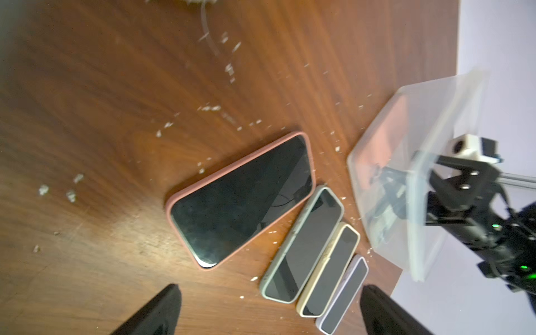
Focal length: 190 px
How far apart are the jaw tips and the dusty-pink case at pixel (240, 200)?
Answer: Around 3.4 inches
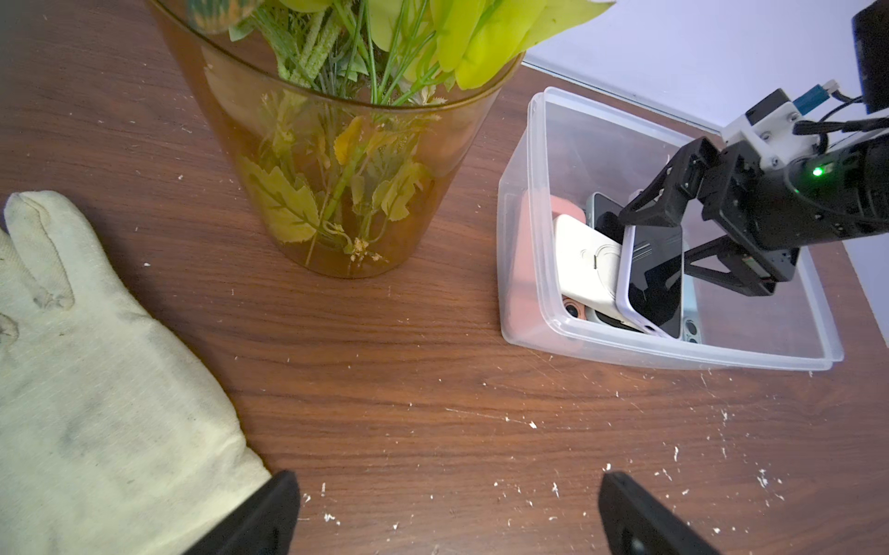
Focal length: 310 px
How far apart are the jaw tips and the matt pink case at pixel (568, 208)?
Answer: Around 11.8 inches
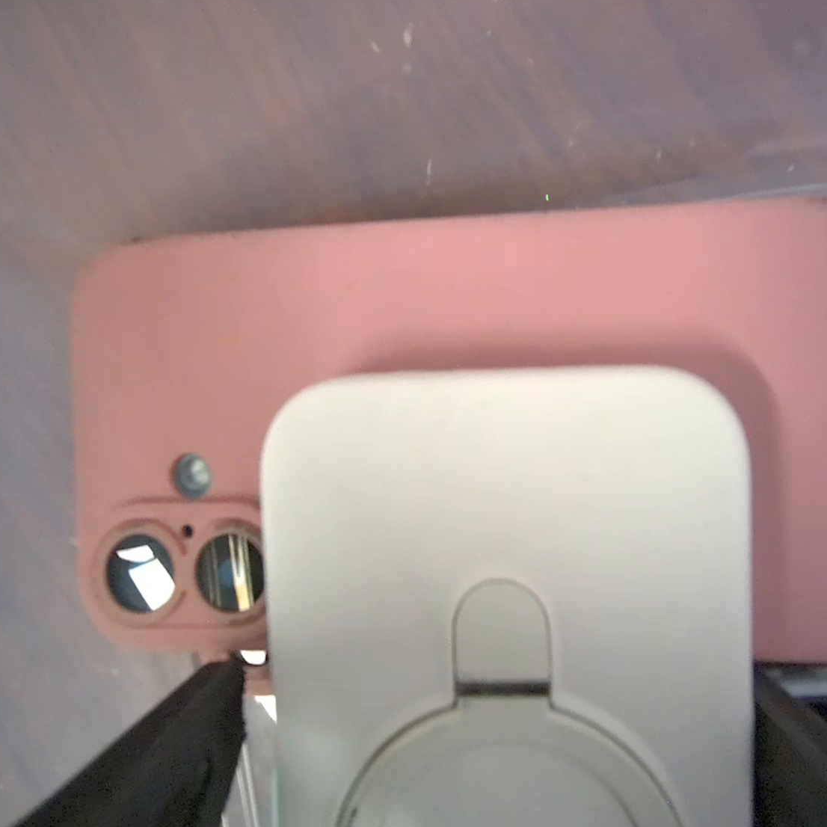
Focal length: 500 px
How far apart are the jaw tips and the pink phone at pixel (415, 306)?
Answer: Around 2.7 inches
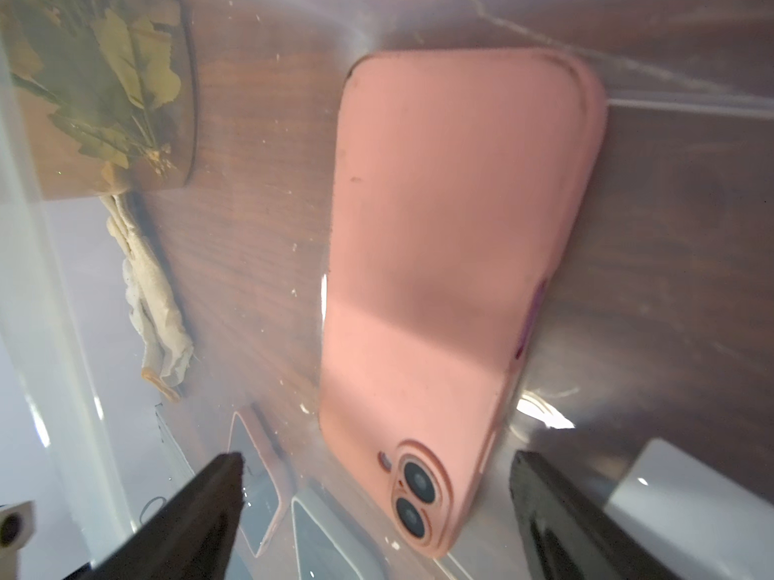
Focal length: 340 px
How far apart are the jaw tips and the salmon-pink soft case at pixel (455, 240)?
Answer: Around 2.6 inches
